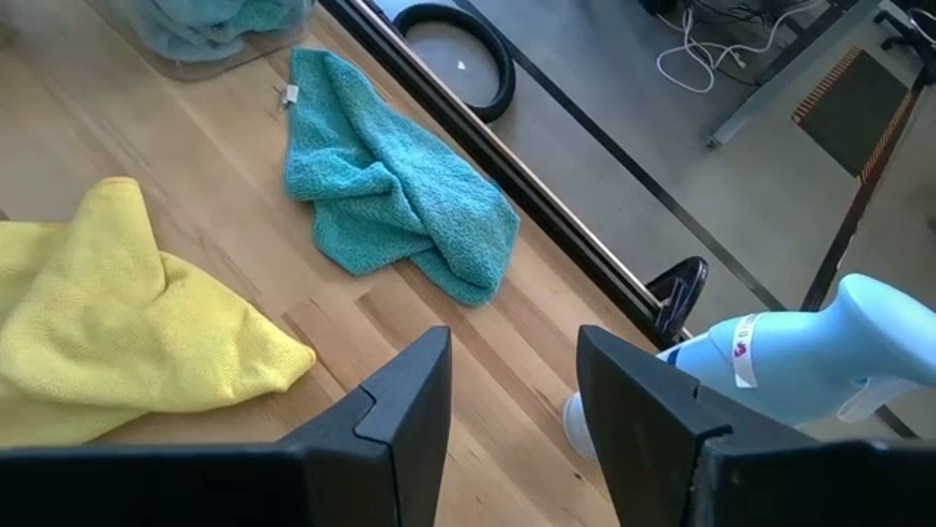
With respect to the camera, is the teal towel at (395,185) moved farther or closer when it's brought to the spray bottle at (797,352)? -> Closer.
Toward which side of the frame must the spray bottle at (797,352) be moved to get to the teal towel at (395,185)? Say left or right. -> Left.
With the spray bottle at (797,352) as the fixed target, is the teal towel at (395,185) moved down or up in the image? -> Down.
